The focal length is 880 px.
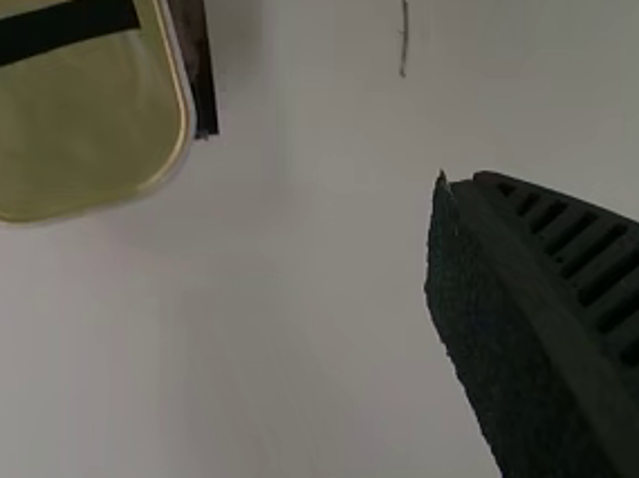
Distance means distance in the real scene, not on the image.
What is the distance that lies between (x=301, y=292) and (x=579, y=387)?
184 millimetres

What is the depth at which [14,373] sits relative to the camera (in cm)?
24.8

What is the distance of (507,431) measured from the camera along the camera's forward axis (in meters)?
0.096

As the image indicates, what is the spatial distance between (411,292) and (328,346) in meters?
0.029

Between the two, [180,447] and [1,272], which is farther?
[180,447]

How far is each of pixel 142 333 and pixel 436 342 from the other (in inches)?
3.48

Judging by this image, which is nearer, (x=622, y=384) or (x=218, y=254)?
(x=622, y=384)

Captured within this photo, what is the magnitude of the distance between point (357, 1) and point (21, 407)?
0.492 feet

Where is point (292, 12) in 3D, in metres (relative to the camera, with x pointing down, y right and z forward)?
(-0.062, -0.007, 0.240)

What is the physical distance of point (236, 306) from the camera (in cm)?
25.9

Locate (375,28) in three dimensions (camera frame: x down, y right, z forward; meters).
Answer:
(-0.059, 0.016, 0.246)

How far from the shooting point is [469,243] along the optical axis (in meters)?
0.106

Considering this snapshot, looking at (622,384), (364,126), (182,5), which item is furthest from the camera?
(364,126)

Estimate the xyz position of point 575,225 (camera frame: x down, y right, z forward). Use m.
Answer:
(-0.002, 0.029, 0.105)

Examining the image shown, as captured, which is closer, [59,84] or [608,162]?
[59,84]

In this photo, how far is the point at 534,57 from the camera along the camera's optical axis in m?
0.259

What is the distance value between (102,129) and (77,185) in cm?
1.4

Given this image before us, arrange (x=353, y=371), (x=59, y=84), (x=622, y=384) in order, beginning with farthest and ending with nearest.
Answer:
(x=353, y=371) → (x=59, y=84) → (x=622, y=384)

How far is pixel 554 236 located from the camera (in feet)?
0.339

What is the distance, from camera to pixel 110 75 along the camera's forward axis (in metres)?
0.188

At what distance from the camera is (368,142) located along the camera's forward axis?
0.254m

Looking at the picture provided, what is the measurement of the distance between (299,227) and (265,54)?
5.1 cm

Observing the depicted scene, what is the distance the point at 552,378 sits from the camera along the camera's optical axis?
8.4 cm
